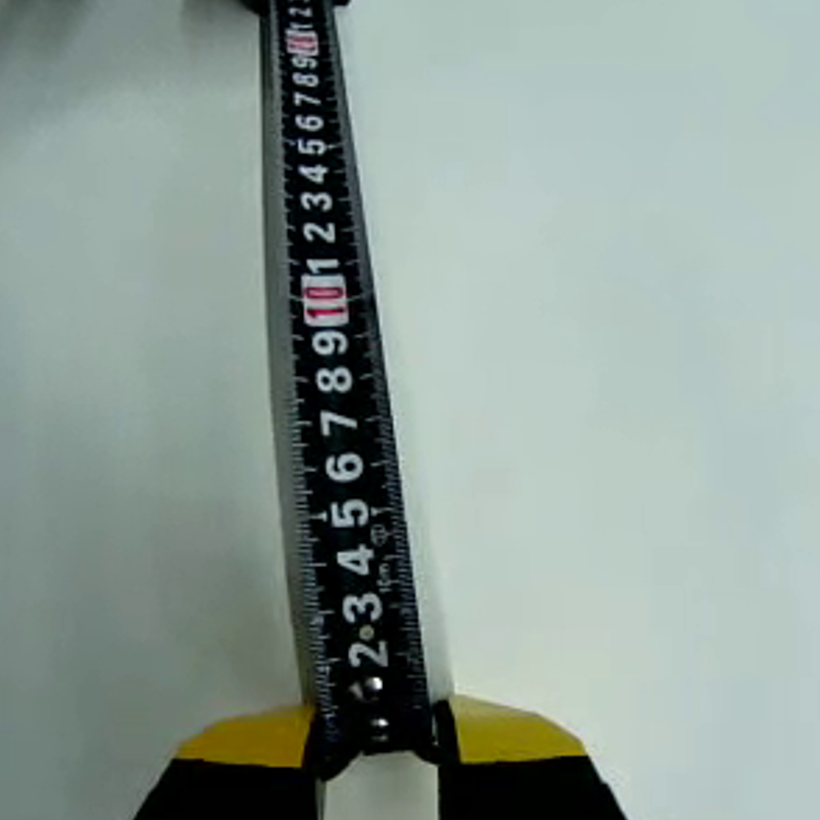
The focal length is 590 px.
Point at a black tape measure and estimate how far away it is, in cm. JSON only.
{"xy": [341, 478], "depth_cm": 12.4}
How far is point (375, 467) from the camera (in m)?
0.125
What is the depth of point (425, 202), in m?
0.157
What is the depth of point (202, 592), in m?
0.131
